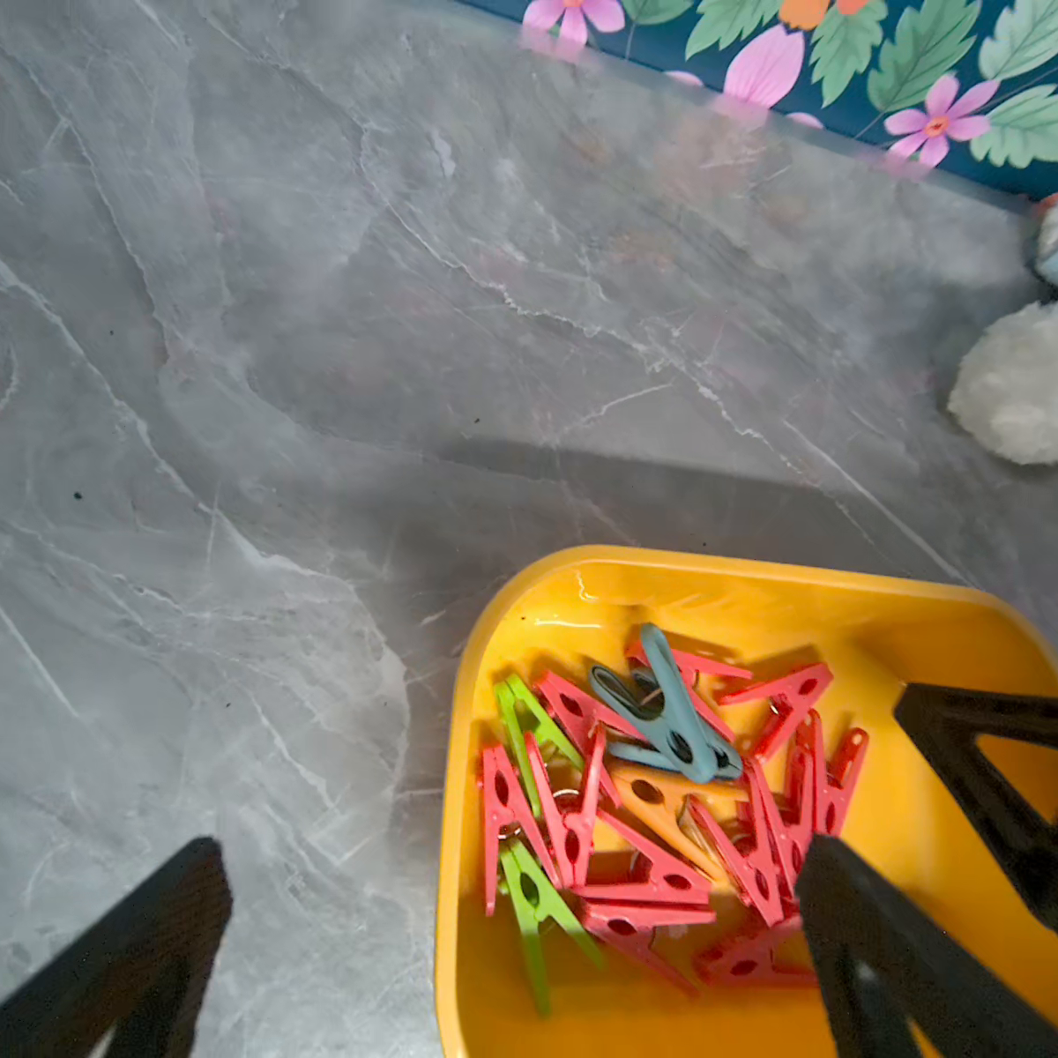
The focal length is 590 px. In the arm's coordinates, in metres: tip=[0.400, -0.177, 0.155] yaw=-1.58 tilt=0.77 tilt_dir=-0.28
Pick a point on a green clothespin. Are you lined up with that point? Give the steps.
Green clothespin: at (538, 901)
Where the gripper would land if lowered straight down: (458, 796)
Error right in the picture ≈ 0.039 m
Error up in the picture ≈ -0.043 m
Picture right, in the arm's axes = (cos(yaw), sin(yaw)) = (cos(-1.58), sin(-1.58)) = (-0.009, -1.000)
Picture up, in the arm's axes = (-sin(yaw), cos(yaw)) = (1.000, -0.009)
Move = error right × picture right + error up × picture up = 0.039 × (-0.009, -1.000) + (-0.043) × (1.000, -0.009) = (-0.043, -0.039) m
Goal = tip + move = (0.400, -0.177) + (-0.043, -0.039) = (0.357, -0.216) m
Length of the move = √((-0.043)² + (-0.039)²) = 0.058 m
Lined up (within 0.02 m)? 0.058 ≥ 0.02, so no
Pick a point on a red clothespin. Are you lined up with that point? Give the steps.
Red clothespin: at (791, 692)
Where the gripper would land if lowered straight down: (458, 796)
Error right in the picture ≈ 0.152 m
Error up in the picture ≈ 0.027 m
Picture right, in the arm's axes = (cos(yaw), sin(yaw)) = (cos(-1.58), sin(-1.58)) = (-0.009, -1.000)
Picture up, in the arm's axes = (-sin(yaw), cos(yaw)) = (1.000, -0.009)
Move = error right × picture right + error up × picture up = 0.152 × (-0.009, -1.000) + 0.027 × (1.000, -0.009) = (0.026, -0.152) m
Goal = tip + move = (0.400, -0.177) + (0.026, -0.152) = (0.426, -0.329) m
Length of the move = √(0.026² + (-0.152)²) = 0.154 m
Lined up (within 0.02 m)? 0.154 ≥ 0.02, so no
